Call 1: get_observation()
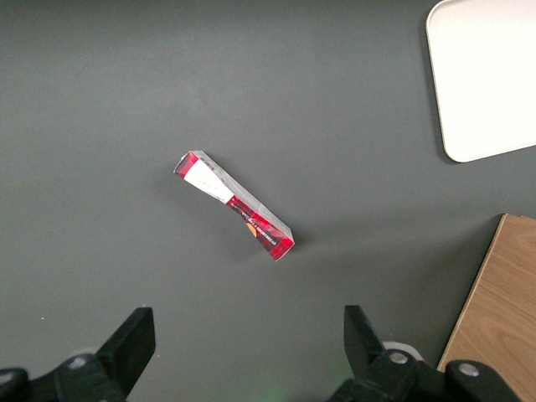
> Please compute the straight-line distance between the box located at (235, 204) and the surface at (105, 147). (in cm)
27.6 cm
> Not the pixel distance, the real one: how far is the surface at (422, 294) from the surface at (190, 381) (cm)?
49.6 cm
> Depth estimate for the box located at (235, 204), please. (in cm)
48.1 cm
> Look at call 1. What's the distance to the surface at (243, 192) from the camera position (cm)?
55.1 cm
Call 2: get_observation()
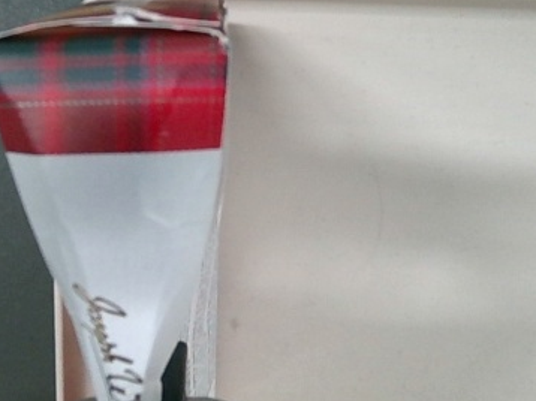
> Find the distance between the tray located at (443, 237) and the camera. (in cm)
23.4 cm
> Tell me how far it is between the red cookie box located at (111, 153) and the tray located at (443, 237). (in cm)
16.7 cm
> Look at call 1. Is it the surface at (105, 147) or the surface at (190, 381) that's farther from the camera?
the surface at (190, 381)
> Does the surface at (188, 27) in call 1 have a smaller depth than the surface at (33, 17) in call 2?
no
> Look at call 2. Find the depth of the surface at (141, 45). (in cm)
9.4 cm
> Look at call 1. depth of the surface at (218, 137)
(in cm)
56.9 cm
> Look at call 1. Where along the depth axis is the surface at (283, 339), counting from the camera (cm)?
64.3 cm
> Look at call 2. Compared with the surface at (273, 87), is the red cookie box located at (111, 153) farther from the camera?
no
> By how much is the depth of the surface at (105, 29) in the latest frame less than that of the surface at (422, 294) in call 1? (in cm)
53.1 cm
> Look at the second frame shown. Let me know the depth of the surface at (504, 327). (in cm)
24.5 cm
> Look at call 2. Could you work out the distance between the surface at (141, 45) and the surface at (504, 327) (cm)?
20.3 cm
